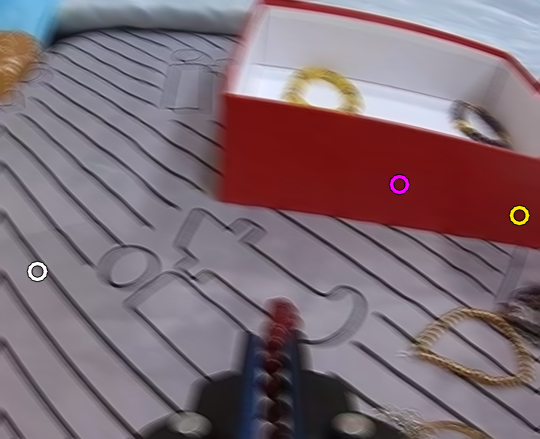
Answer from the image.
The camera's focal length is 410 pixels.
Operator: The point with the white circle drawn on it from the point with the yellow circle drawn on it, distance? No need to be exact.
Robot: ~260 mm
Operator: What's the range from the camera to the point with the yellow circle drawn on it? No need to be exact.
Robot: ~208 mm
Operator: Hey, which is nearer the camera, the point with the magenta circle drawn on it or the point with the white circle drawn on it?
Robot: The point with the white circle drawn on it
